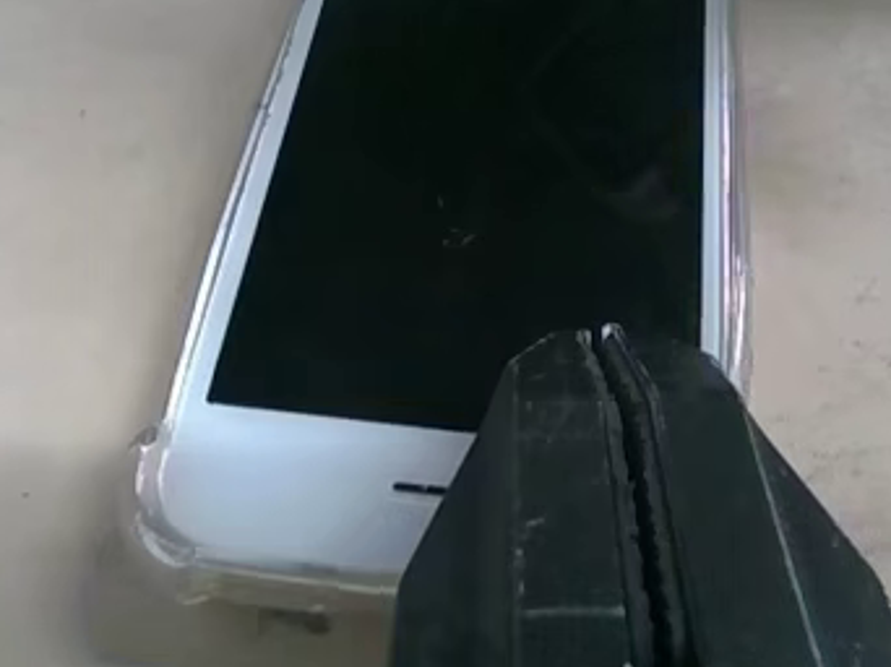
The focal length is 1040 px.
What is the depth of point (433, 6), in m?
0.15
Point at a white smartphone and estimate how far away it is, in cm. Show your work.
Location: (491, 162)
Endpoints: (219, 229), (743, 210)
Apparent size = √((743 − 219)² + (229 − 210)²) = 524 px
Actual size ≈ 6.4 cm
Depth = focal length × actual size ÷ apparent size = 1040 × 6.4 ÷ 524 = 12.7 cm
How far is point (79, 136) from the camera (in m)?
0.14
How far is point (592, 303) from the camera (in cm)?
11.8
